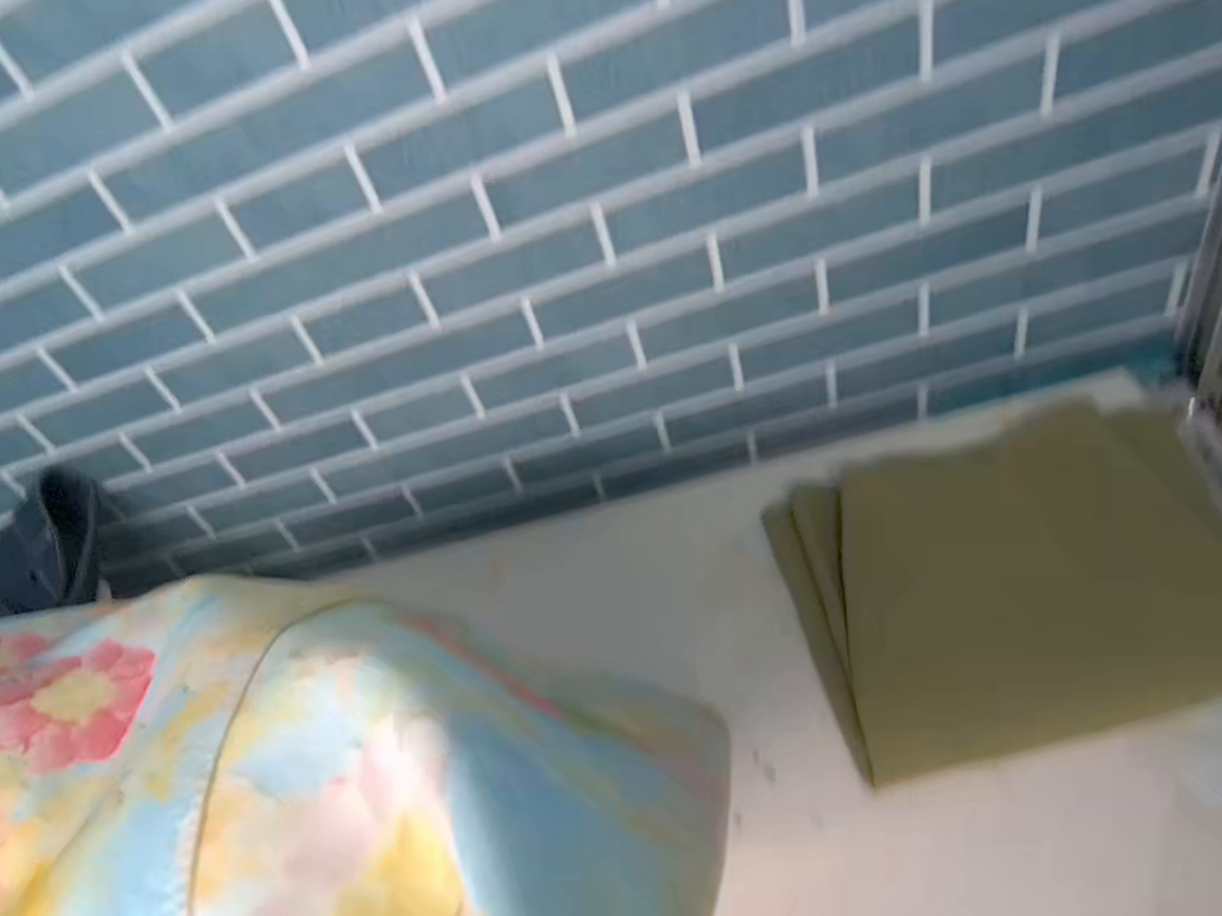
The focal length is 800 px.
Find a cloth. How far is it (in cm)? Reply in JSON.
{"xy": [1030, 594], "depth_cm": 45.0}
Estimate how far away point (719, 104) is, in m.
0.450
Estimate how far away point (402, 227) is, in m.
0.506
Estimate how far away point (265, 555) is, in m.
0.741
